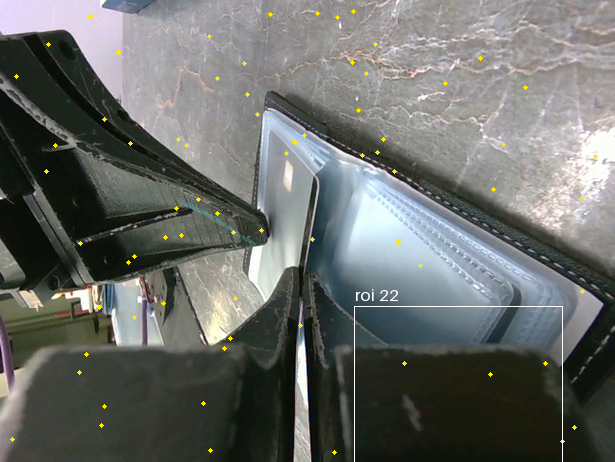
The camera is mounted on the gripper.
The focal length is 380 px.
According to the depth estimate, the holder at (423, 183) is 10.9 cm from the camera.
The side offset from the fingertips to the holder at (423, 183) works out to 3.6 cm right.
